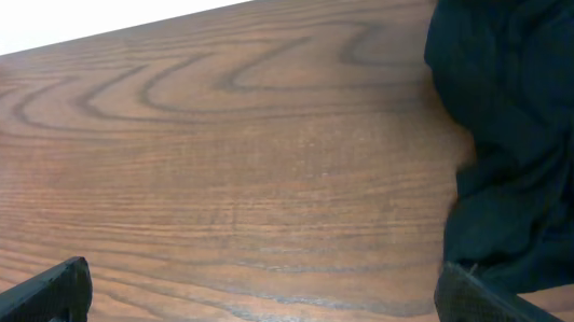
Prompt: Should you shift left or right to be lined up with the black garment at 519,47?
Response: right

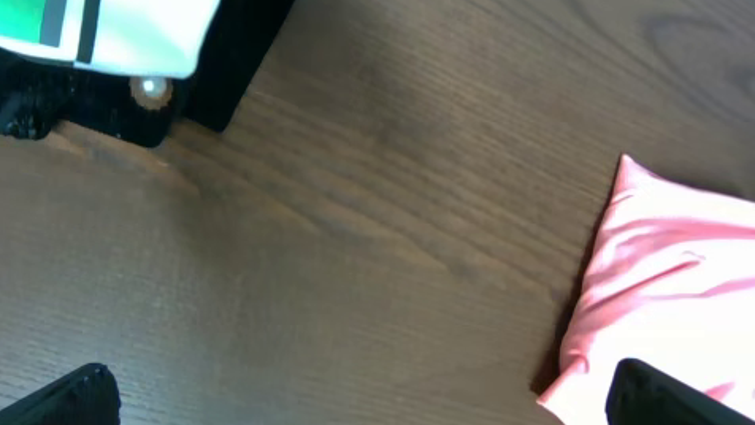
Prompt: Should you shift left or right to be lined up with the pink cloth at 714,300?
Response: right

